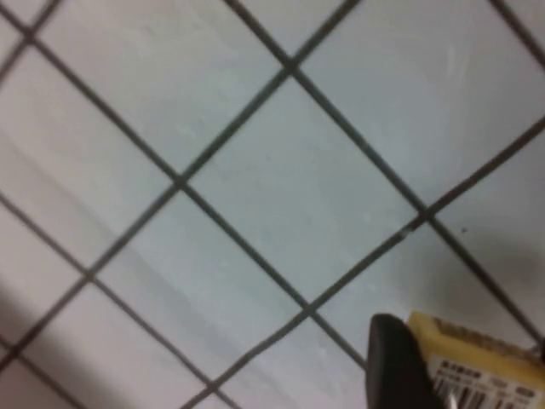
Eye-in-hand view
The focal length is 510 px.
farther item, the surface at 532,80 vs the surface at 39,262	The surface at 39,262
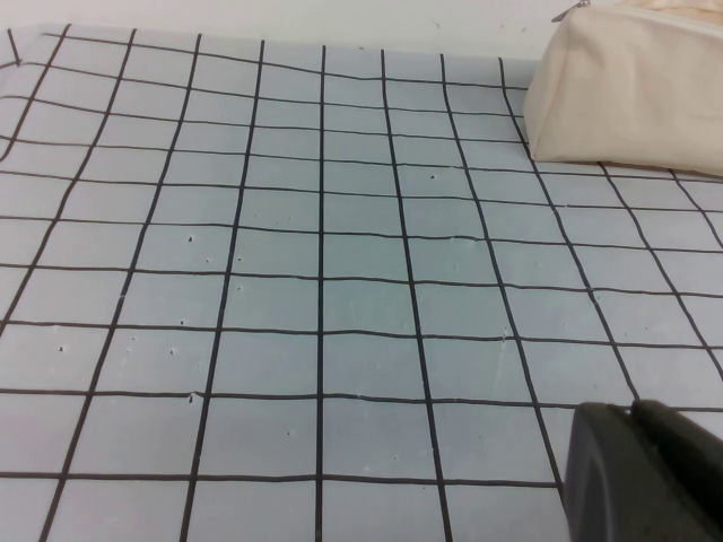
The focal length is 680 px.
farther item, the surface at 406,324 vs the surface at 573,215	The surface at 573,215
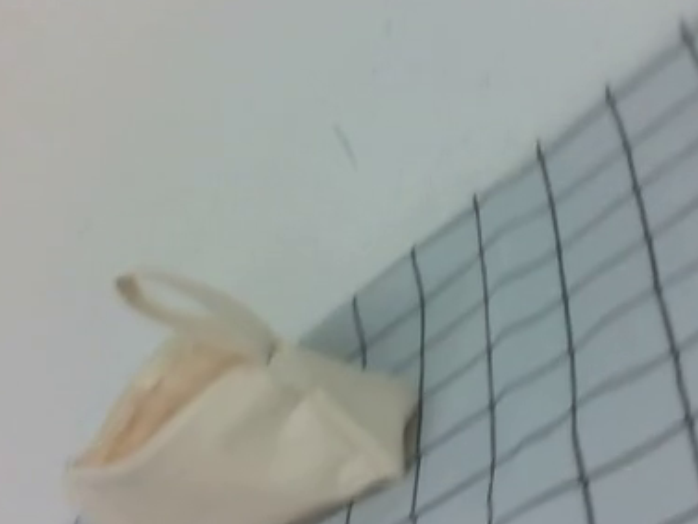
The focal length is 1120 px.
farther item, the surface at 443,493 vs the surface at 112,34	The surface at 112,34
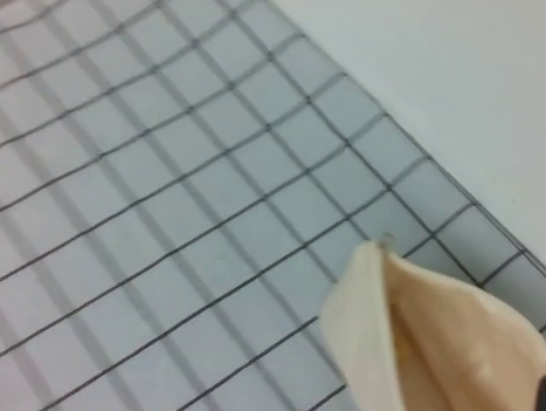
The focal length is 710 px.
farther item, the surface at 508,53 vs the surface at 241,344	The surface at 241,344
